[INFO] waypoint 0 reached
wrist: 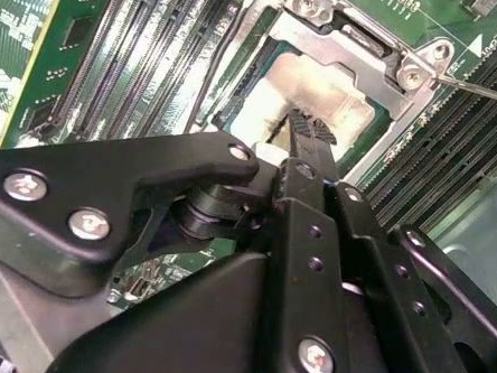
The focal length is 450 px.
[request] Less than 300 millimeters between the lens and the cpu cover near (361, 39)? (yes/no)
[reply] Yes
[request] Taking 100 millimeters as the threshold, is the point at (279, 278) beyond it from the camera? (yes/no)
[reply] No
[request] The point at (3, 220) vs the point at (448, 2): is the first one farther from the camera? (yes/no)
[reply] No
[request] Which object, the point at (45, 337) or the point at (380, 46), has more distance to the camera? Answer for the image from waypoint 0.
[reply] The point at (380, 46)
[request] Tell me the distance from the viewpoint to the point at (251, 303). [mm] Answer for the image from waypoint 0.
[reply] 76 millimeters
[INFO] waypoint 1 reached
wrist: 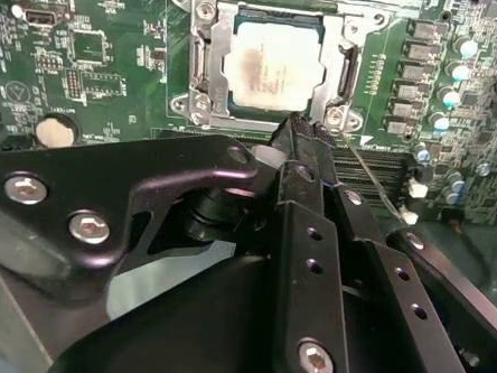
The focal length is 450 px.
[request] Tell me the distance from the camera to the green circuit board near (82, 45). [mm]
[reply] 219 millimeters
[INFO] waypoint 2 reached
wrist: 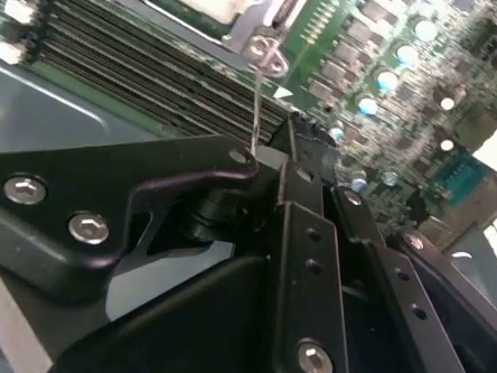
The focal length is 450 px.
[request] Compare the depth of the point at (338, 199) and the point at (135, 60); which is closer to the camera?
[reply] The point at (338, 199)
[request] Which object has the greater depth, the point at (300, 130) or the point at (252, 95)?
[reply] The point at (252, 95)
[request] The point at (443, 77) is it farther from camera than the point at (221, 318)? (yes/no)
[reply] Yes
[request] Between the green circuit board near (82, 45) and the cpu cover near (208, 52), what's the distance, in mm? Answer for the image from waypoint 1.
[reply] 63 millimeters
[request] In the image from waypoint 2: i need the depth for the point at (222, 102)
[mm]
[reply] 215 millimeters
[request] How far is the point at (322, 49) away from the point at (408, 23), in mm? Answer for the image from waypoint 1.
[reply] 44 millimeters
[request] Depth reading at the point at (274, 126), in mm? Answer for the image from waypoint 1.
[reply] 238 millimeters
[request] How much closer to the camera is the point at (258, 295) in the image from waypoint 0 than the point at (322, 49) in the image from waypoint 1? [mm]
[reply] 129 millimeters
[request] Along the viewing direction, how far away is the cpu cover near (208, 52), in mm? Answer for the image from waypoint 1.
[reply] 212 millimeters
